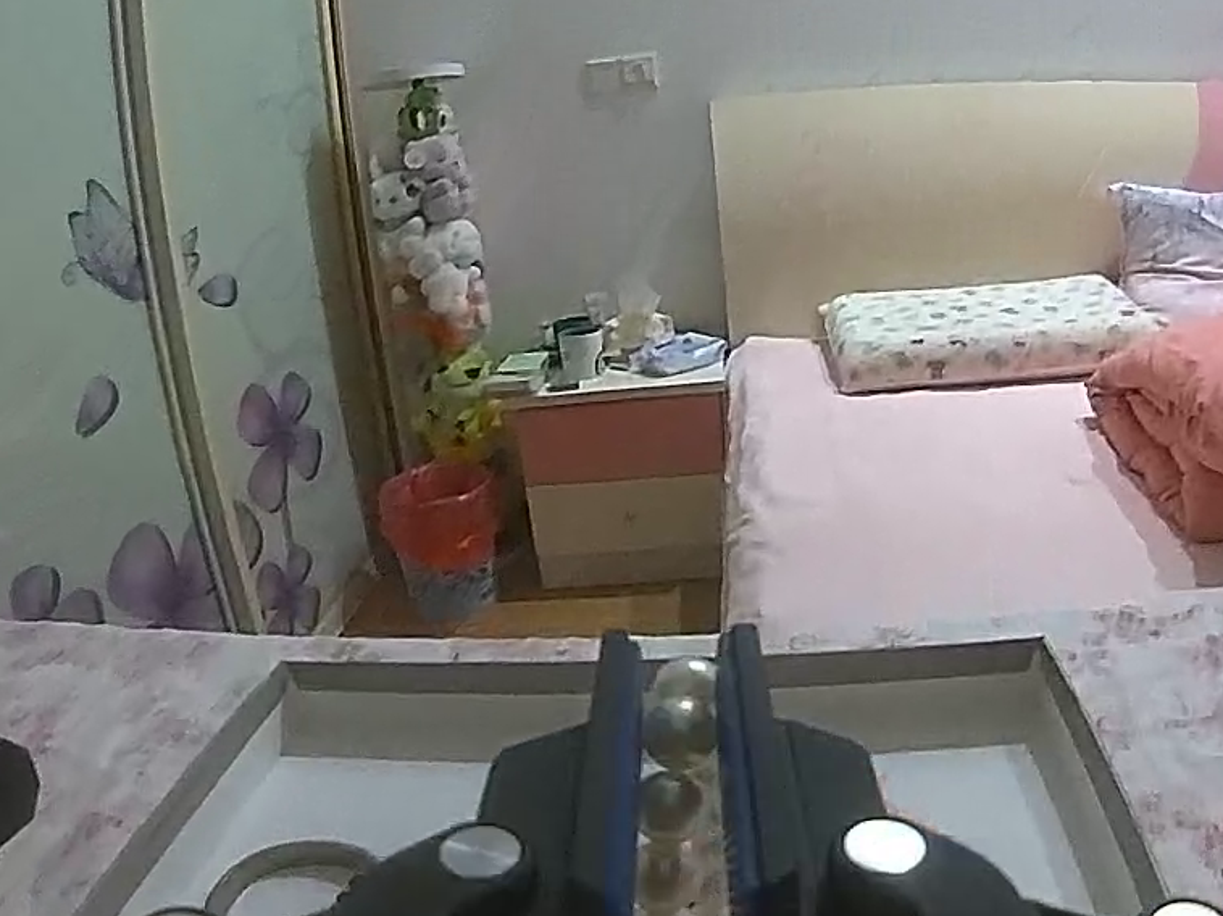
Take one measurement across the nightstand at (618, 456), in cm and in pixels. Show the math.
Physical size ≈ 47.3 cm
Edges: (613, 371), (626, 582)
Apparent size = √((626 - 613)² + (582 - 371)²) = 211 px
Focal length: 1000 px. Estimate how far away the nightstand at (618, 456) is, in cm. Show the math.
Distance = focal length · physical size / apparent size = 1000 · 47.3 / 211 = 224.2 cm
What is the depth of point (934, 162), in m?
2.182
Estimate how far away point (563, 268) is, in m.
2.371
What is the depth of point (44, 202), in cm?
123.2
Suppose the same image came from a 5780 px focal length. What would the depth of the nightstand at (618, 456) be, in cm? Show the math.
Distance = focal length · physical size / apparent size = 5780 · 47.3 / 211 = 1295.7 cm
